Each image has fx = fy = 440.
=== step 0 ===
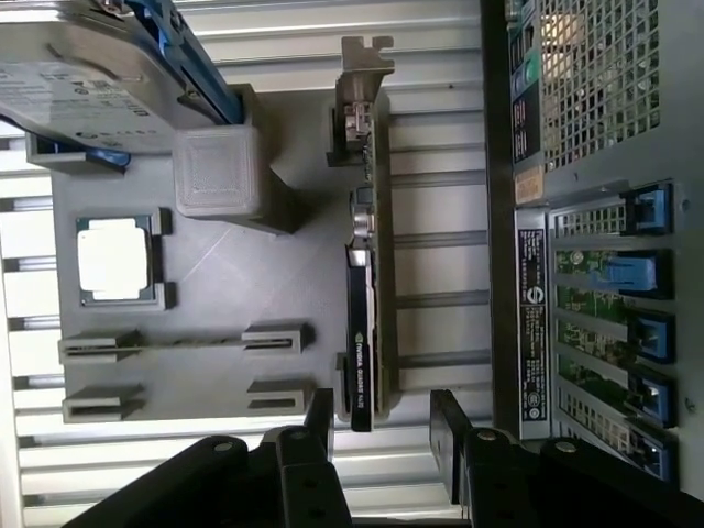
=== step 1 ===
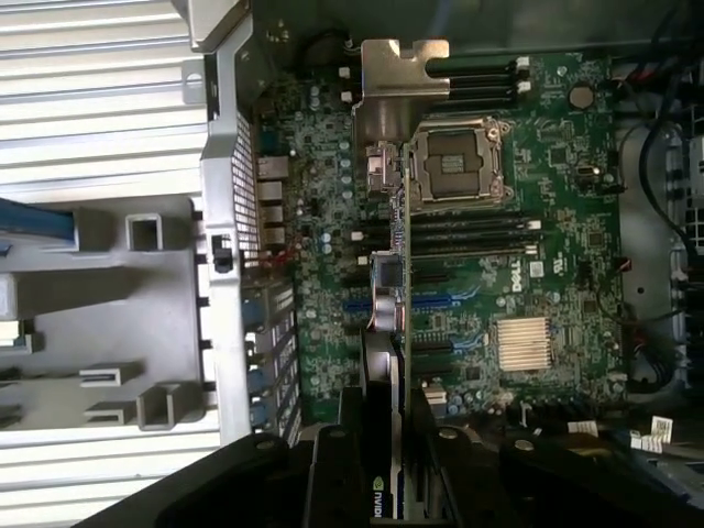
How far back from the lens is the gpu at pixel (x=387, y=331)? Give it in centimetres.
about 17 cm
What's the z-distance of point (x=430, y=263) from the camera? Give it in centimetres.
about 37 cm
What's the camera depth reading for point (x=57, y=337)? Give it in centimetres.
about 39 cm
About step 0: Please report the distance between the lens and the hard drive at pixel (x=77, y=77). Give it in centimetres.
about 16 cm
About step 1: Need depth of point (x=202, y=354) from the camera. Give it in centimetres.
about 40 cm
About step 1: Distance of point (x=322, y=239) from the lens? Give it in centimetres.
about 37 cm
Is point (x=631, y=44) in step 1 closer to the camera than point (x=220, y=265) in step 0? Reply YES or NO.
NO
